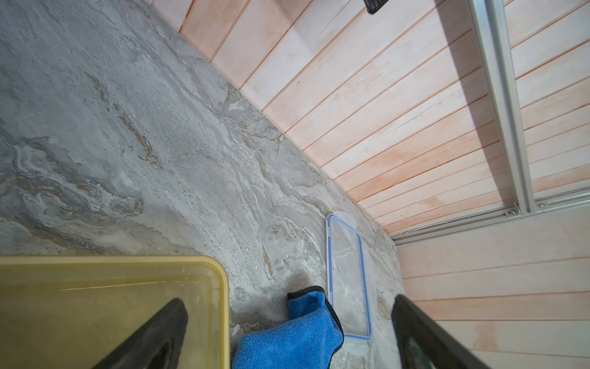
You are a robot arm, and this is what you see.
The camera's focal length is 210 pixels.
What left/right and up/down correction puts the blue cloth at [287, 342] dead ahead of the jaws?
left 0.3 cm, down 17.2 cm
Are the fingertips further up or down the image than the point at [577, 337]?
up
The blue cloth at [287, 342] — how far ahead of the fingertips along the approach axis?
7.8 cm
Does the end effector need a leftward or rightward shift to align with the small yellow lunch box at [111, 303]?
left
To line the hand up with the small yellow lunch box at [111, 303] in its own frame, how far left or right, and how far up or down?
left 15.8 cm, down 7.9 cm
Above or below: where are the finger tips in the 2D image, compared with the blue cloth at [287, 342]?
above
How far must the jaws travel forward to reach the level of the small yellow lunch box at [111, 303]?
5.9 cm
